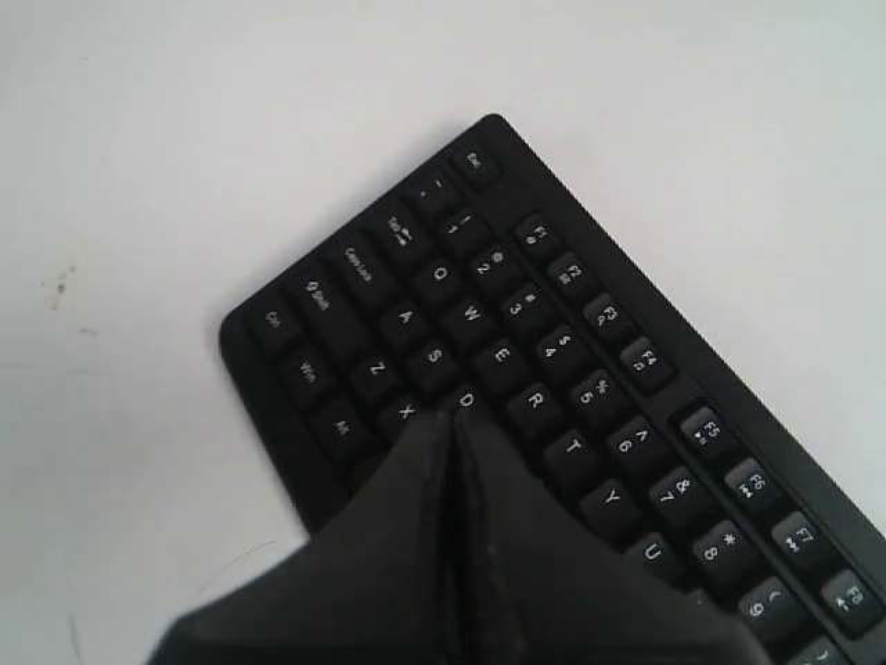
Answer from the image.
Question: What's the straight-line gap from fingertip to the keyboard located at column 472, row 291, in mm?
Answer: 128 millimetres

